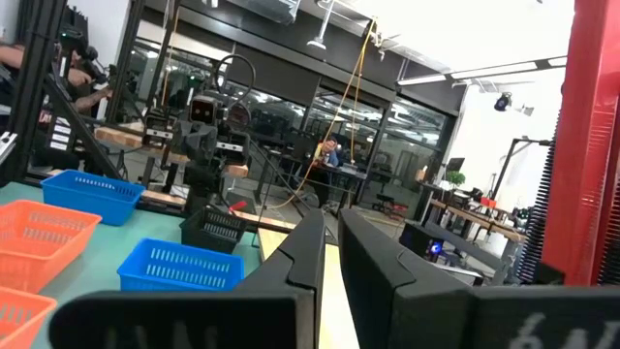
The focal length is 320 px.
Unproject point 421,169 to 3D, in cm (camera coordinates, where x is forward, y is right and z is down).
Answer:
(478.4, 171.6, -5.8)

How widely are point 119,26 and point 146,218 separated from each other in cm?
379.1

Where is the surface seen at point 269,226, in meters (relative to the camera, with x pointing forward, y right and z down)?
(0.820, -0.101, 0.138)

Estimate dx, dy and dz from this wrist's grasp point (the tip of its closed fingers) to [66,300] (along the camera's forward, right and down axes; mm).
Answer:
(260, -297, 132)

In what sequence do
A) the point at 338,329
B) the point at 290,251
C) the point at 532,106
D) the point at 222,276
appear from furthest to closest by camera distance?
1. the point at 532,106
2. the point at 222,276
3. the point at 338,329
4. the point at 290,251

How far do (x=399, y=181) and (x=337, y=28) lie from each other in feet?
8.010

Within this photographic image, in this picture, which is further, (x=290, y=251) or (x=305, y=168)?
(x=305, y=168)

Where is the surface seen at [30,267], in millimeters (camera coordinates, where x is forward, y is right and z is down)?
(344, -307, 104)

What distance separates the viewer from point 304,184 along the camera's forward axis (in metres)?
4.438

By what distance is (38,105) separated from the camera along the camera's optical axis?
2.066 feet

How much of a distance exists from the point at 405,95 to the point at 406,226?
208.7cm

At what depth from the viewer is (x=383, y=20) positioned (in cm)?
446.2

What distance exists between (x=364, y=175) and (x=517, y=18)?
255.0cm

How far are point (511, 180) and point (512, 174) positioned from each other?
89mm

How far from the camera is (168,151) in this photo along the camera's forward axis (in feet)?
1.849

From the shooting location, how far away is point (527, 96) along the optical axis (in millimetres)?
4179

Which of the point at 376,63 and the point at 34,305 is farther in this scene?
the point at 376,63

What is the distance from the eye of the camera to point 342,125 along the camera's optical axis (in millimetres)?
4654

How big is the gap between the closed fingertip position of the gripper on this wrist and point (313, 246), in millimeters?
35

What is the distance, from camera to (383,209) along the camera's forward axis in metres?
4.783

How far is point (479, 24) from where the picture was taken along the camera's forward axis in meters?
3.625

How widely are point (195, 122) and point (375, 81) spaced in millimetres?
4477

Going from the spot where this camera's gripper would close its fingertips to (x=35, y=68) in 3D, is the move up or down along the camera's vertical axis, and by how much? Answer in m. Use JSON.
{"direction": "up", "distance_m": 0.223}

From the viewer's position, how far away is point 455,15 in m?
3.644

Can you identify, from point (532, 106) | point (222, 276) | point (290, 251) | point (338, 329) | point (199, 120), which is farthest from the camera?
point (532, 106)

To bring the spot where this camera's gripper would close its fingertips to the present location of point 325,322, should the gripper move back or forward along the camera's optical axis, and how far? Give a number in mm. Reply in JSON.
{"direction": "forward", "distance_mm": 317}

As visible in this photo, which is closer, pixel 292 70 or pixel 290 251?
pixel 290 251
